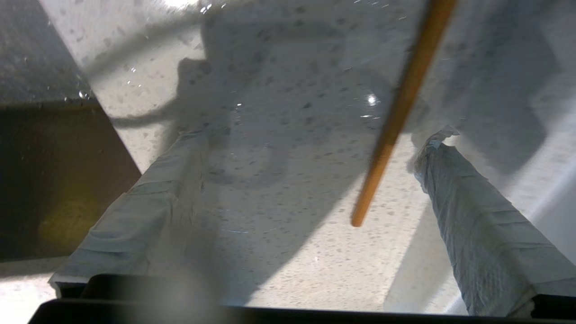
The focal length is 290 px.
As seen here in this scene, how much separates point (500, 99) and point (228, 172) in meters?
0.121

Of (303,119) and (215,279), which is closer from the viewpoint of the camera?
(303,119)

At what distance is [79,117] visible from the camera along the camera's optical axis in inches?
13.66

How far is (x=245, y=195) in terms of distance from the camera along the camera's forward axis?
6.30 inches

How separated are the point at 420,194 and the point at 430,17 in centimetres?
10.3

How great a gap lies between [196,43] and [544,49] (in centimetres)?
11.4

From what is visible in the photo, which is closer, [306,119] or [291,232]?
[306,119]

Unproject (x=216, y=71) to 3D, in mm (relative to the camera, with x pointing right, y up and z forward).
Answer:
(-28, 35, 109)

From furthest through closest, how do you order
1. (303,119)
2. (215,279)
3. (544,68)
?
(215,279) > (303,119) > (544,68)

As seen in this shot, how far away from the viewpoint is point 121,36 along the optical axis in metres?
0.099

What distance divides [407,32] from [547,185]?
0.076m

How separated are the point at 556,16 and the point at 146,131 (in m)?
0.150

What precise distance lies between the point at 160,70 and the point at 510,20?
12.7 centimetres

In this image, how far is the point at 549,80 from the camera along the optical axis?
0.297ft

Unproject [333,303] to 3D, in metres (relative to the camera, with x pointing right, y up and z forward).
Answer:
(0.043, -0.136, 0.281)

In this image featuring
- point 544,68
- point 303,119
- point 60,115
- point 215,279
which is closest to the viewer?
point 544,68

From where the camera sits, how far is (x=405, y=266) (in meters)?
0.221

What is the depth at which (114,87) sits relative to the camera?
111 millimetres

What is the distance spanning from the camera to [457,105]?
128mm

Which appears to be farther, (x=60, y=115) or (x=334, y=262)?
(x=60, y=115)

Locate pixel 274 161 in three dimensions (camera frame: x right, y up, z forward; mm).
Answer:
(-7, 1, 143)

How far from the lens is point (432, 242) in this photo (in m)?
0.174

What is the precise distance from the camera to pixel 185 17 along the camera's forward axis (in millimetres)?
96
